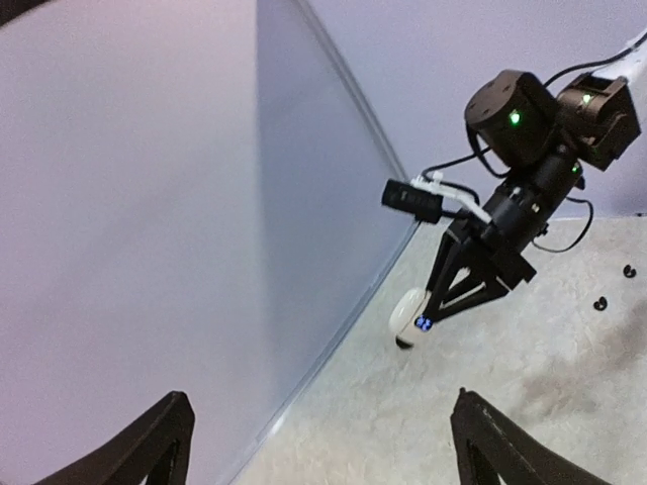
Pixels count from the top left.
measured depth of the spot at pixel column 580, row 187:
0.257 m.
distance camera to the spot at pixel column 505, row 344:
0.535 m.
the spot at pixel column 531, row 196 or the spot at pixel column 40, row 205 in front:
The spot at pixel column 531, row 196.
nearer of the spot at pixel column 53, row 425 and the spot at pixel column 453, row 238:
The spot at pixel column 453, row 238.
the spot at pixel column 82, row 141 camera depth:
0.464 m.
